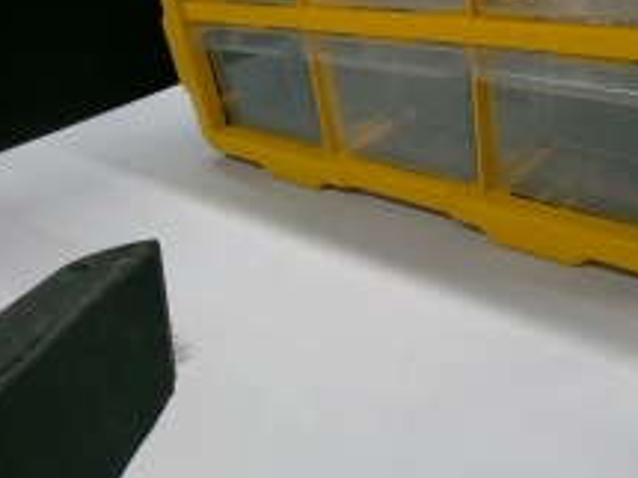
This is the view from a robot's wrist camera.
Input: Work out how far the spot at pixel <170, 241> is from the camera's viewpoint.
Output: About 41.4 centimetres.
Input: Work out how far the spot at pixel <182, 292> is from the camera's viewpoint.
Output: About 36.3 centimetres.
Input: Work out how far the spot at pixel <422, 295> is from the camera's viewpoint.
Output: About 31.5 centimetres.
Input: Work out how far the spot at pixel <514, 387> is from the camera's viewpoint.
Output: About 25.0 centimetres.
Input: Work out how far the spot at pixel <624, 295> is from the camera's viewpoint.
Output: About 28.1 centimetres.
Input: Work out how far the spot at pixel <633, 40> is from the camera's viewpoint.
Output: About 23.7 centimetres.
